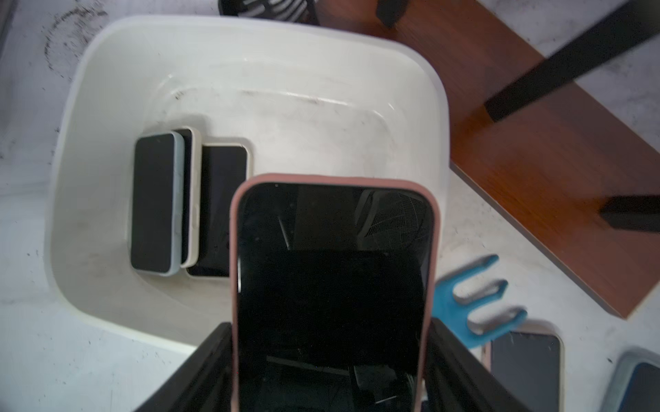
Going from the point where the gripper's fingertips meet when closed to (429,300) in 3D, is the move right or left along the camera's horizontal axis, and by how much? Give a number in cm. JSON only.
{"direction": "right", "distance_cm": 3.8}

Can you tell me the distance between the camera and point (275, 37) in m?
0.211

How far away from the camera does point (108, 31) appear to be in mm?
207

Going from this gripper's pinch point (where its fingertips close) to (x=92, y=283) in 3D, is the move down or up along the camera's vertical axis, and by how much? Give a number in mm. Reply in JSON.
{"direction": "down", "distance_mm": 25}

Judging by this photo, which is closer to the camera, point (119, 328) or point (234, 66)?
point (119, 328)

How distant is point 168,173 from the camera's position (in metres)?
0.254

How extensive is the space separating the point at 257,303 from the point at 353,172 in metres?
0.209

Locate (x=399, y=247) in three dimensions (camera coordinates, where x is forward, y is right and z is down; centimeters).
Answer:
(8.5, 2.7, 1.5)

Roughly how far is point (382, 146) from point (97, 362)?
433 millimetres

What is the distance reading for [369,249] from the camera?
0.278 feet

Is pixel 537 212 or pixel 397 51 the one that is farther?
pixel 537 212

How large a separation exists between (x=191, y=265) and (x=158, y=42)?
22.3 cm

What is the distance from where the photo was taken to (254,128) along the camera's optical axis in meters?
0.285

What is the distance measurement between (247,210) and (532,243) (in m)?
0.319

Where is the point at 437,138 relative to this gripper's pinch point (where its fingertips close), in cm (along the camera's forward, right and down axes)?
(10.0, 9.3, -10.1)

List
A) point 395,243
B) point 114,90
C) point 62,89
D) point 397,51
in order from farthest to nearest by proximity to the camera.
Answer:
point 62,89, point 114,90, point 397,51, point 395,243

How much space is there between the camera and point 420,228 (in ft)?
0.278

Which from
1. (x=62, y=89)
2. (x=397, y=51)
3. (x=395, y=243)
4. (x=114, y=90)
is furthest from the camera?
(x=62, y=89)

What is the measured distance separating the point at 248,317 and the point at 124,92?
0.933 feet

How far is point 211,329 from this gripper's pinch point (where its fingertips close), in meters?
0.164

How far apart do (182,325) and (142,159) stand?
18.0cm

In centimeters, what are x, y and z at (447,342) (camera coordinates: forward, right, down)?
(7.8, 4.1, 4.4)

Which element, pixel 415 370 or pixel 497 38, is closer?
pixel 415 370

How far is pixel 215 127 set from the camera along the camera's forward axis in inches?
11.35

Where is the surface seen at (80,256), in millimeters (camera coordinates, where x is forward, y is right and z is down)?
(241, -257, 53)

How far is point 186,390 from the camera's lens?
6.2cm

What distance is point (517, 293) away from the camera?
262 mm
